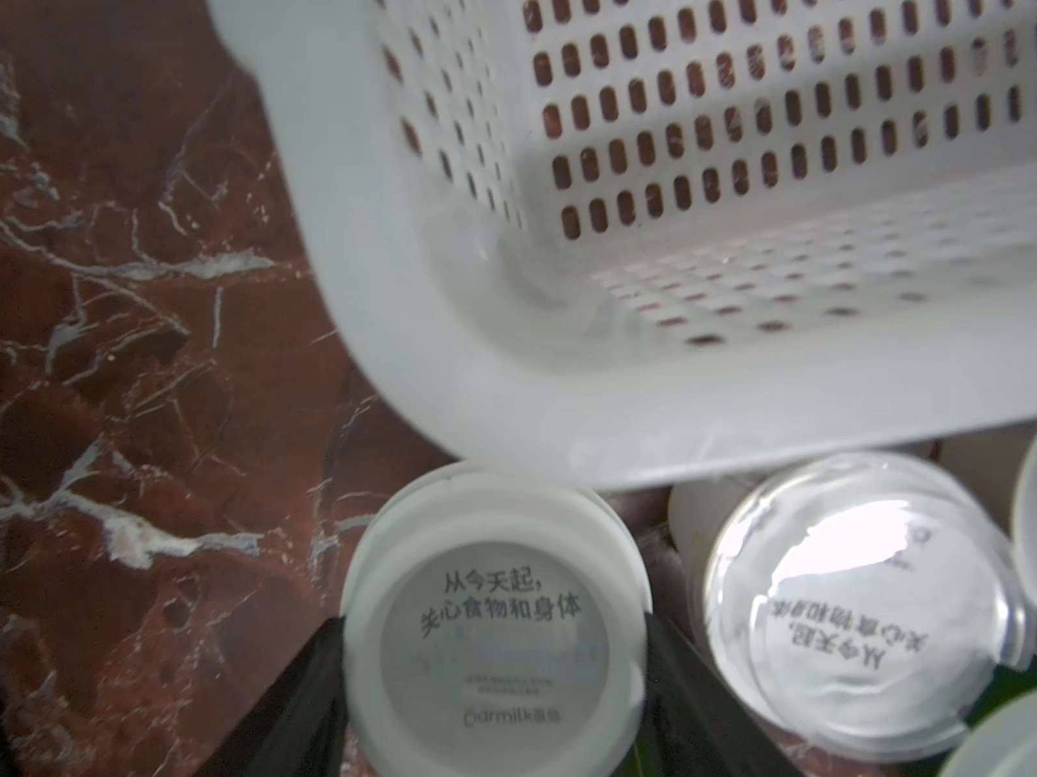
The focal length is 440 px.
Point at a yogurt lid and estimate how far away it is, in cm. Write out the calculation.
Pixel: (867, 605)
Edges: (746, 499), (974, 699)
Span in the image = sqrt((974 - 746)**2 + (699 - 499)**2) = 303 px
Physical span ~ 7.3 cm
Distance = focal length * physical span / span in the image = 440 * 7.3 / 303 = 10.6 cm
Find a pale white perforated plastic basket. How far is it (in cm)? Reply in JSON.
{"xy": [686, 238], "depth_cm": 14.8}
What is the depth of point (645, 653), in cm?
8.8
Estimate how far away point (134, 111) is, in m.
0.160
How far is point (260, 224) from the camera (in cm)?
16.2
